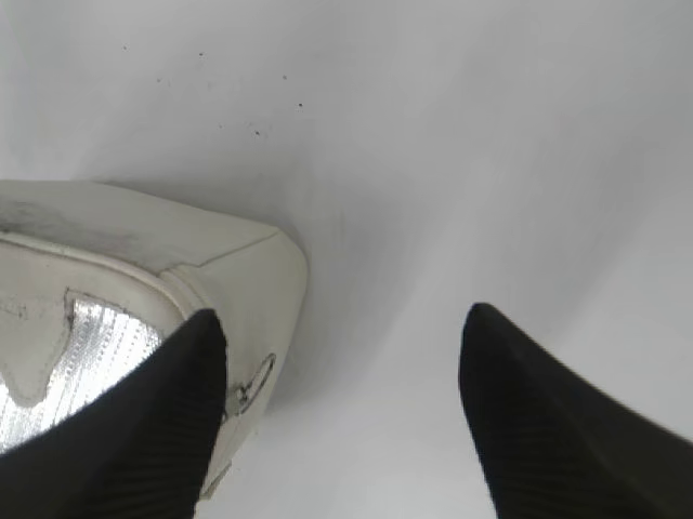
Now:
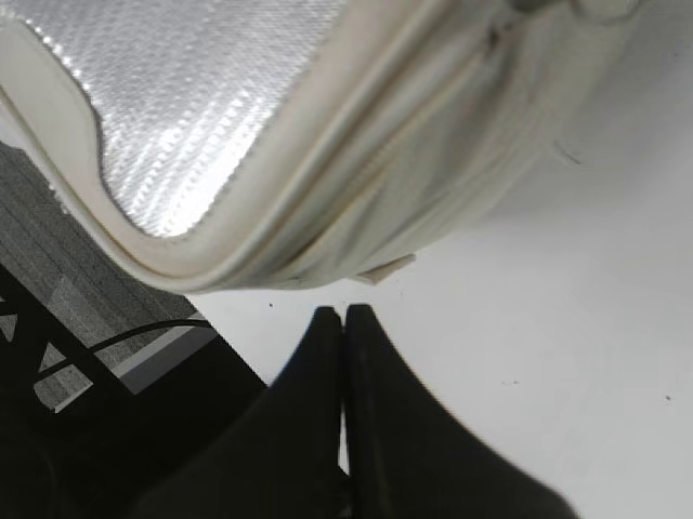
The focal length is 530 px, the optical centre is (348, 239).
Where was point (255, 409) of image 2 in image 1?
on the gripper
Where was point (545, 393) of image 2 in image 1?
out of view
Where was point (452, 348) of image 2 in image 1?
out of view
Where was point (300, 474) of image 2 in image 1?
on the gripper
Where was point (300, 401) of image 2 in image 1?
on the gripper
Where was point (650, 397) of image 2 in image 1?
out of view
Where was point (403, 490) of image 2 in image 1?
on the gripper
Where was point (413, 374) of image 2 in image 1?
on the gripper
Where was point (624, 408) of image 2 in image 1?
out of view
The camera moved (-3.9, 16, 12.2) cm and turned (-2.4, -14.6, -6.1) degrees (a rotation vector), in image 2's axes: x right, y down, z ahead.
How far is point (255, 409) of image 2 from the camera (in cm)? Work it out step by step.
Same point in image 1: it moves with the camera, so can't triangulate
Depth: about 8.0 cm
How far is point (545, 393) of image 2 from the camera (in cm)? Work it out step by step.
Same point in image 1: out of view, so can't triangulate
Depth: about 21.9 cm
